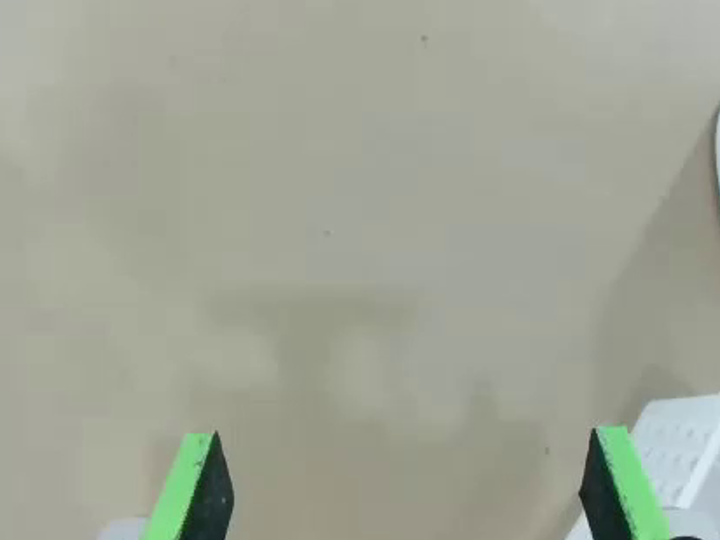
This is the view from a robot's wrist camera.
> The surface at column 235, row 116 is how far from the surface at column 607, row 96? A rough figure will do.
7 inches
> Could you estimate how far the surface at column 607, row 96 is from the camera? A rough figure will do.
11 inches
> Would you say the surface at column 453, row 380 lies more than 5 inches from where the camera is?
yep
> Estimate the distance that separates the surface at column 131, row 467 and the surface at column 453, row 380. A rough figure will do.
5 inches
> Which is closer to the camera if you compare the surface at column 488, row 9 and the surface at column 145, row 411?
the surface at column 145, row 411
> Let me know the depth of the surface at column 717, row 296. A rough figure will do.
11 inches
> depth from camera for the surface at column 131, row 467
A rough figure will do.
9 inches
> depth from camera for the surface at column 235, row 116
A rough figure will do.
10 inches
